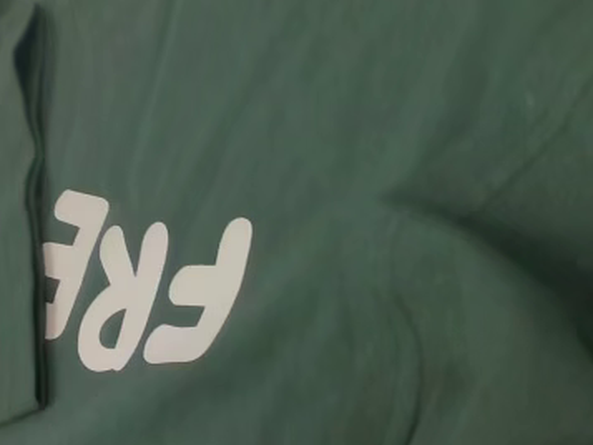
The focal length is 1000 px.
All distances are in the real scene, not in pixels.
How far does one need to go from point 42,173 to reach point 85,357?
3.45 inches

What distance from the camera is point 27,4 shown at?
17.08 inches

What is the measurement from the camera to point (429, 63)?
0.27 metres

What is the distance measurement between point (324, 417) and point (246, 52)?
0.13 m

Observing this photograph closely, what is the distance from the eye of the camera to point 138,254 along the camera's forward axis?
12.75 inches

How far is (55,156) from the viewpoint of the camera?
37.6 cm

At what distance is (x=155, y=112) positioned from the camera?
0.35m

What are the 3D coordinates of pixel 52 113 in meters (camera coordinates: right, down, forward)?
(-0.094, -0.042, 0.389)

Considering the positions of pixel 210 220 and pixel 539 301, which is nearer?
pixel 539 301

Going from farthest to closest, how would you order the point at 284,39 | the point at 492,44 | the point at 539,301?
the point at 284,39 → the point at 492,44 → the point at 539,301

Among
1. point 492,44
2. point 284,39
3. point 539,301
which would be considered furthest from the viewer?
point 284,39

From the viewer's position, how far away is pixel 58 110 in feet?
1.27

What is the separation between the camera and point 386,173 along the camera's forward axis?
0.26 m

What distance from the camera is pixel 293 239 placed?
27.9cm

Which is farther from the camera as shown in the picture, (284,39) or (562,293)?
(284,39)

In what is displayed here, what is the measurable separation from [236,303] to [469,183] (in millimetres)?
77

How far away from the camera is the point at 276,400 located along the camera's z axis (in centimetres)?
26.0

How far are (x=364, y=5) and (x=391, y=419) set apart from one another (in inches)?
4.90

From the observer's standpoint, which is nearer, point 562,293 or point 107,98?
point 562,293

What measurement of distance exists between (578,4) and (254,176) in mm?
103

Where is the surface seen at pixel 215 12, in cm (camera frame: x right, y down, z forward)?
(-2.7, -7.0, 34.4)

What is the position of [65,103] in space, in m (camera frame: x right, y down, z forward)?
(-0.088, -0.045, 0.386)
